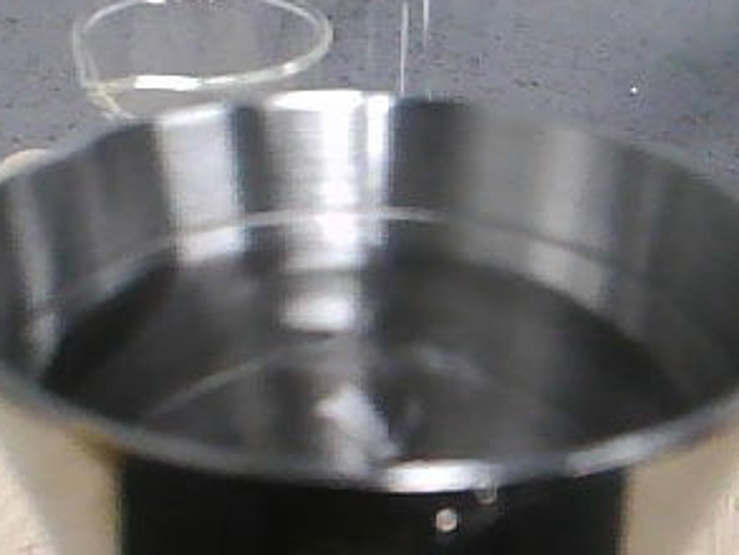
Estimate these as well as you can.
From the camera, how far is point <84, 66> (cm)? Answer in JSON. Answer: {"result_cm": 22.5}
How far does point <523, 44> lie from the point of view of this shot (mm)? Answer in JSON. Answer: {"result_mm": 440}
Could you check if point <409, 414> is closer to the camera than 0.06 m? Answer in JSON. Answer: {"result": false}
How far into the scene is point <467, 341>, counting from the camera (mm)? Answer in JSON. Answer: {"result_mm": 103}
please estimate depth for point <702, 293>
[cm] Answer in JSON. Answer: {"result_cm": 8.6}
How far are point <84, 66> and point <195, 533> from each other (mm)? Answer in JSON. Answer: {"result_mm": 181}
